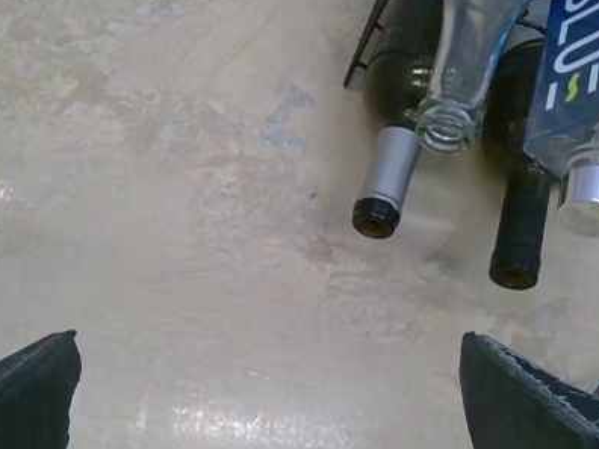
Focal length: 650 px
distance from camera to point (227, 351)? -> 16 inches.
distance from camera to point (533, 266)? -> 15 inches.
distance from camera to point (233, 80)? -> 19 inches.
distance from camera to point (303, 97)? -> 19 inches.
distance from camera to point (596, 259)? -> 19 inches.
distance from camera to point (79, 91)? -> 17 inches.
